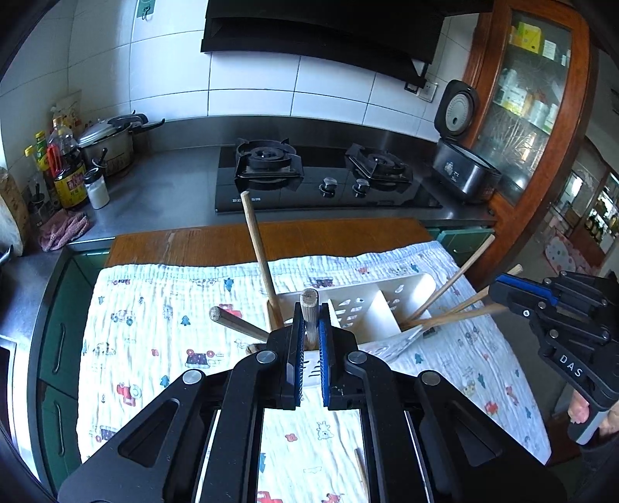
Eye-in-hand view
Question: Which is further into the scene, point (301,408) or point (337,362)? Answer in a sentence.
Answer: Seen from the camera, of point (301,408) and point (337,362) the further one is point (301,408).

Question: Tell me the distance from the camera to point (495,267). I need it in cm. Answer in a sentence.
Answer: Point (495,267) lies at roughly 90 cm from the camera.

Question: If I'm looking through this camera, how far away is point (395,266) (cm)? Answer in a sentence.
Answer: In this image, the depth of point (395,266) is roughly 47 cm.

Question: how far away is point (355,272) from the camera in this shot
I need it in cm. Answer in a sentence.
Answer: The distance from the camera to point (355,272) is 44 cm.

Question: how far apart point (337,362) and point (288,307)
I need it in cm. Answer in a sentence.
Answer: The real-world distance between point (337,362) and point (288,307) is approximately 15 cm.

Question: From this vantage point, how far off is point (288,307) (cm)? Answer in a sentence.
Answer: The depth of point (288,307) is 23 cm.

